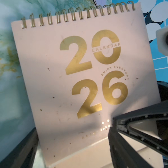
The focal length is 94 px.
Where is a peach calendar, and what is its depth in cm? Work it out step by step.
Pixel: (64, 90)
Endpoints: (75, 12), (104, 138)
Apparent size = sqrt((104 - 75)^2 + (138 - 12)^2) = 129 px
True size ≈ 13.3 cm
Distance = focal length * true size / apparent size = 94 * 13.3 / 129 = 9.7 cm
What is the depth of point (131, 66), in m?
0.11
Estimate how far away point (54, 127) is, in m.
0.09
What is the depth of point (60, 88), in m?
0.10
